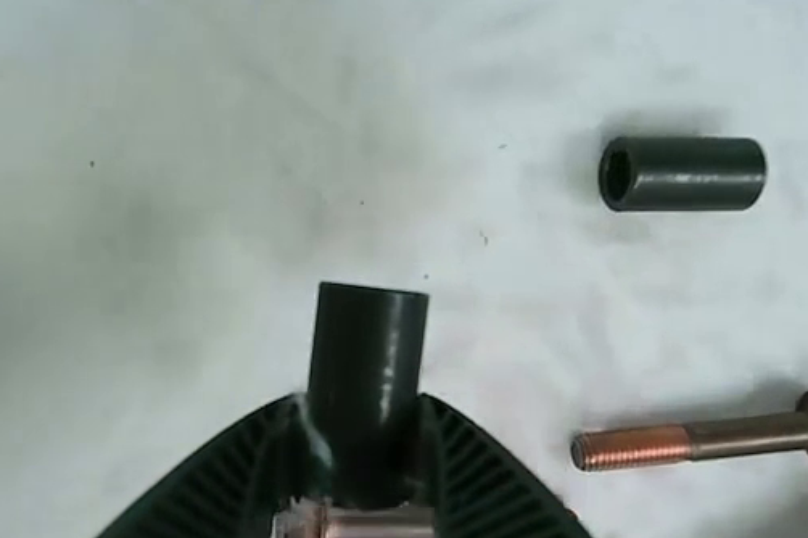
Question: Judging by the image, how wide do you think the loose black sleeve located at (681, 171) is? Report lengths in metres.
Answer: 0.016m

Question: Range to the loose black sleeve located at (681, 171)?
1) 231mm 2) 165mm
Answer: 2

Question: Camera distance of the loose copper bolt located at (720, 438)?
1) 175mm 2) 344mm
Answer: 1

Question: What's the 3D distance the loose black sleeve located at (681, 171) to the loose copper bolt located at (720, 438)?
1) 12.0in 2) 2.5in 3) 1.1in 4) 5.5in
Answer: 2

